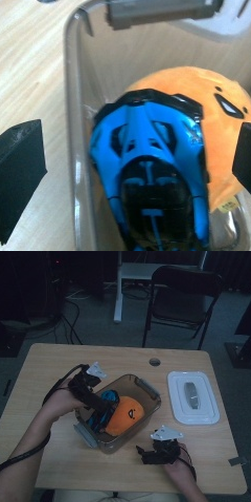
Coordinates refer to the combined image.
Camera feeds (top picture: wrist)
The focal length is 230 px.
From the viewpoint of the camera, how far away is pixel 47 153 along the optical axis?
0.862ft

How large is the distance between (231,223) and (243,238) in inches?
0.63

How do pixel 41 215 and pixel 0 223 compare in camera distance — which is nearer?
pixel 0 223

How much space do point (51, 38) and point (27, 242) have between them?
266mm

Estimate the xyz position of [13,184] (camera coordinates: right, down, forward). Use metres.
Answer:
(-0.036, 0.019, 0.071)

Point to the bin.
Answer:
[74,130]

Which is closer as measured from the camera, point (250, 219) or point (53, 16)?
point (250, 219)

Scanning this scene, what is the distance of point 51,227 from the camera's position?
0.232 meters

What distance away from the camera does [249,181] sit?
86 millimetres

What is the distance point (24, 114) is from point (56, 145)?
0.061 metres

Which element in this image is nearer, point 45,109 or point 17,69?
point 45,109

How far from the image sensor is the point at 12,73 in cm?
30.7

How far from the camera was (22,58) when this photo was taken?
0.317 meters

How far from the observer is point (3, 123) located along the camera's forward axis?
27.8 cm

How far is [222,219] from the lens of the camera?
234mm

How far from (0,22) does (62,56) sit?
0.408 ft

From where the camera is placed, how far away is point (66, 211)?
0.781 feet

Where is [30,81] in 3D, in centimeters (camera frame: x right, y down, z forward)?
(-12.8, -5.9, 30.2)
